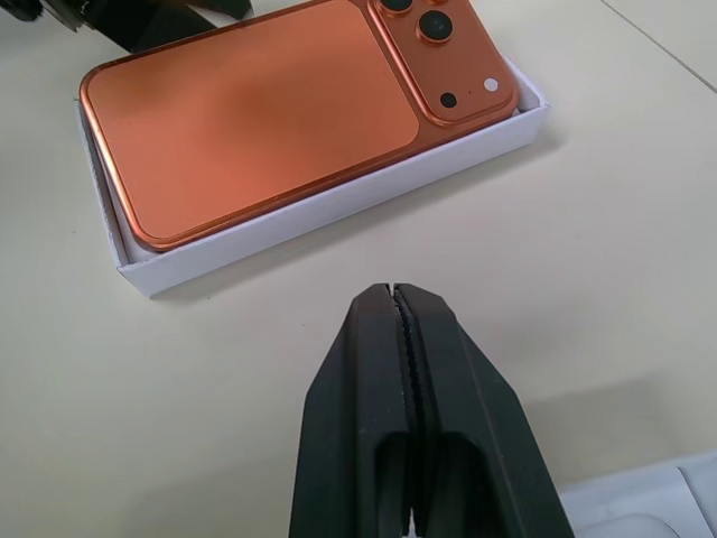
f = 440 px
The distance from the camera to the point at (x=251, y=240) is 0.169m.
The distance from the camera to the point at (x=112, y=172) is 0.160m.
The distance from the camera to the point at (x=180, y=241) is 0.155m.
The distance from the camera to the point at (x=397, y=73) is 0.182m.
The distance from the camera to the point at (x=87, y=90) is 0.169m.
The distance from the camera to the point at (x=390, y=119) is 0.176m.
